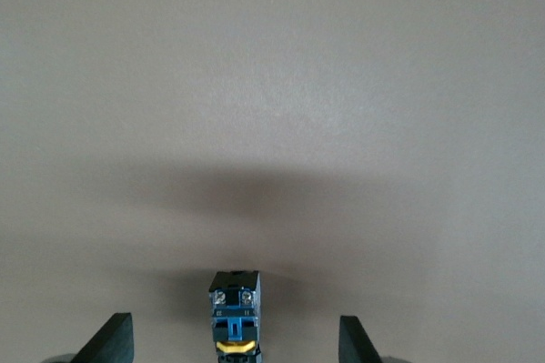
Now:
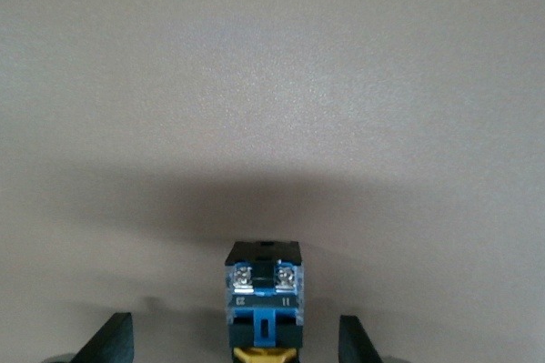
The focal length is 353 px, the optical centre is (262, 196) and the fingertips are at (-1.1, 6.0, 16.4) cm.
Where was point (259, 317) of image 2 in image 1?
[231, 322]
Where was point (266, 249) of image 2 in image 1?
[235, 278]
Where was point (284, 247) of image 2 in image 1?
[247, 276]
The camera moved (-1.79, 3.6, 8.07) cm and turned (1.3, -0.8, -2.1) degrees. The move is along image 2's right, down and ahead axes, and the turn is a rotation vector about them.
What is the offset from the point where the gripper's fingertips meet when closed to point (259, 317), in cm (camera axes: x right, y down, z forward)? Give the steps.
Same point in image 1: (231, 322)
Lens distortion: small
Corrected for the turn = (231, 322) rotated by (-1.3, 0.8, 2.1) degrees = (231, 330)
Disparity in x = 231 − 259 = -28 px
Pixels from centre = 231 − 262 = -31 px
Depth = (focal length × move right − pixels from centre × move ahead) / disparity = (353 × (-1.79) − (-31) × 8.07) / (-28) = (-631.87 − (-250.17)) / (-28) = -381.7 / (-28) = 13.6 cm
Right of the camera = (x − centre x) × depth / focal length = (259 − 262) × 13.6 / 353 = -0.1 cm
Down from the camera = (y − centre y) × depth / focal length = (317 − 196) × 13.6 / 353 = 4.7 cm
From the fingertips = (right, down, depth) − fingertips = (-0.1, 4.7, 13.6) − (-1.1, 6.0, 16.4) = (1.0, -1.3, -2.8) cm
If I closed now, would that point be between the fingertips? maybe
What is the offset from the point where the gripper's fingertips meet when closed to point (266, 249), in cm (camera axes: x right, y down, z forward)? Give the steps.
Same point in image 1: (235, 278)
Lens distortion: small
Corrected for the turn = (235, 278) rotated by (-1.3, 0.8, 2.1) degrees = (237, 285)
Disparity in y = 285 − 249 = 36 px
Pixels from centre = 285 − 196 = 89 px
Depth = (focal length × move down − pixels from centre × move ahead) / disparity = (353 × 3.6 − 89 × 8.07) / 36 = (1270.8 − 718.23) / 36 = 552.57 / 36 = 15.3 cm
Right of the camera = (x − centre x) × depth / focal length = (266 − 262) × 15.3 / 353 = 0.2 cm
Down from the camera = (y − centre y) × depth / focal length = (249 − 196) × 15.3 / 353 = 2.3 cm
From the fingertips = (right, down, depth) − fingertips = (0.2, 2.3, 15.3) − (-1.1, 6.0, 16.4) = (1.3, -3.7, -1.1) cm
If I closed now, would that point be between the fingertips? no
